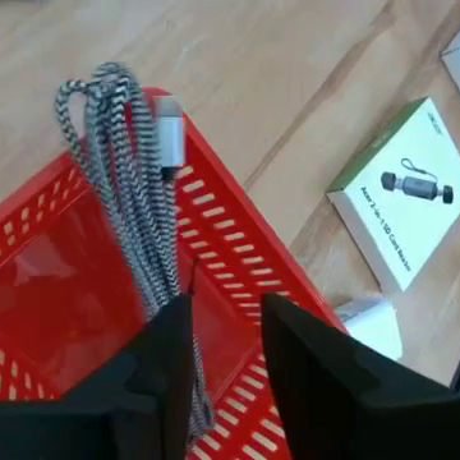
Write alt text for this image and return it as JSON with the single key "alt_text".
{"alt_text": "Black gripper fingers above a red slotted basket holding a braided black-and-white cord, with a boxed card reader nearby on a wood-look surface"}
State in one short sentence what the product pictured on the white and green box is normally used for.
It is used to read SD memory cards so their files can be accessed on another device.
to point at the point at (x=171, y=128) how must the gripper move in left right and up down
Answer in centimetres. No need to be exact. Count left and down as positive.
(2, -4)
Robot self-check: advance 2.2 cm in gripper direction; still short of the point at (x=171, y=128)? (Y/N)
Y
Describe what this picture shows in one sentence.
A black gripper reaches over a red plastic basket with a bundled black-and-white braided cord across it, on a wood-look surface beside a white and green Acer card reader box.
